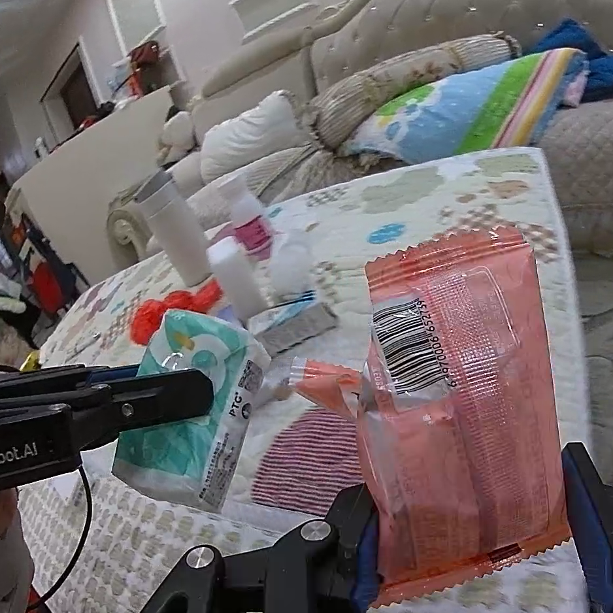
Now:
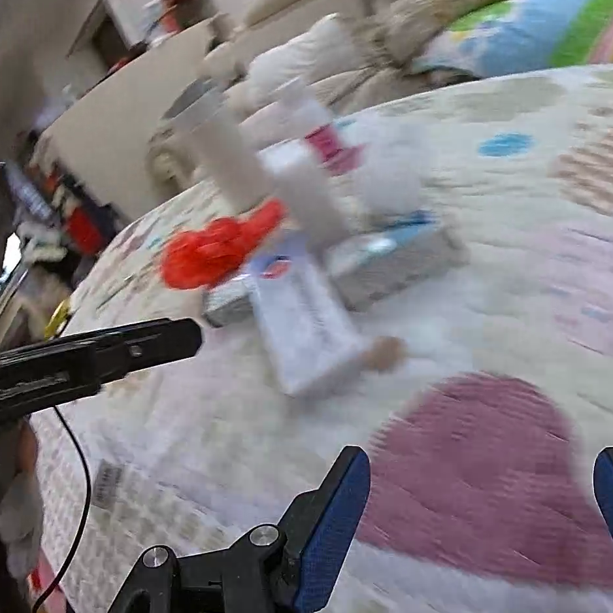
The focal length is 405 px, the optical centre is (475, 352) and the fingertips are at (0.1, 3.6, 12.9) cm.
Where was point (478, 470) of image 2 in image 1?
[326, 481]
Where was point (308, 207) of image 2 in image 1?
[237, 287]
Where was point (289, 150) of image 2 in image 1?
[224, 247]
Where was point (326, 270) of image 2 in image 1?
[248, 333]
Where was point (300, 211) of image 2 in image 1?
[232, 290]
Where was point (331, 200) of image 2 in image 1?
[253, 282]
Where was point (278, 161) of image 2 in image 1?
[216, 256]
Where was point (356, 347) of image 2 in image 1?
[263, 387]
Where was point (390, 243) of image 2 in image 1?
[289, 314]
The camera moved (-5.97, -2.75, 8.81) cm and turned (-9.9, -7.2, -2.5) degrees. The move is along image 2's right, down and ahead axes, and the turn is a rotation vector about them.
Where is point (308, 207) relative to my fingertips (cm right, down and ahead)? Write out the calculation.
In image 1: (237, 287)
Lens distortion: too large to triangulate
Estimated depth ≈ 20.4 cm
Right of the camera ≈ -9.5 cm
Down from the camera ≈ -8.2 cm
From the fingertips = (right, down, depth) - fingertips = (-9.5, -8.2, 20.4) - (0.1, 3.6, 12.9) = (-9.6, -11.8, 7.5) cm
Between the fingers? no
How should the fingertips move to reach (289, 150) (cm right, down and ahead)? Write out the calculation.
In image 1: (224, 247)
Lens distortion: too large to triangulate
Estimated depth ≈ 19.7 cm
Right of the camera ≈ -10.9 cm
Down from the camera ≈ -11.8 cm
From the fingertips = (right, down, depth) - fingertips = (-10.9, -11.8, 19.7) - (0.1, 3.6, 12.9) = (-11.0, -15.4, 6.8) cm
Between the fingers? no
